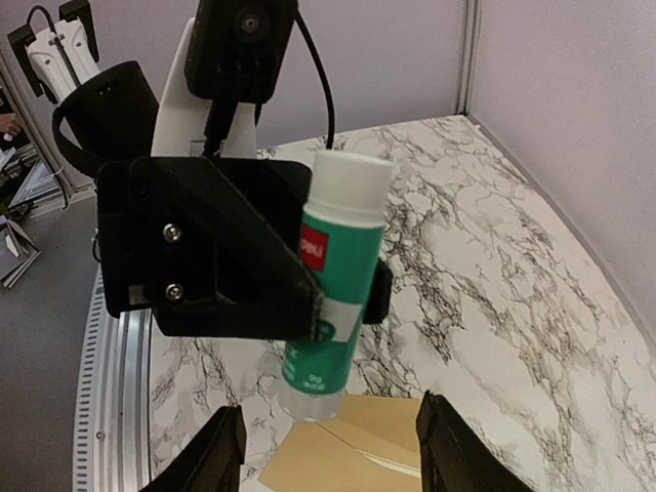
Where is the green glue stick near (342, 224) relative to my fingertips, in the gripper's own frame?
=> right 4 mm, up 59 mm, forward 7 mm
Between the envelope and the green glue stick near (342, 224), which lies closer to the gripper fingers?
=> the green glue stick
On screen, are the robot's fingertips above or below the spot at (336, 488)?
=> above
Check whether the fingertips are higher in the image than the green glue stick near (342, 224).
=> no
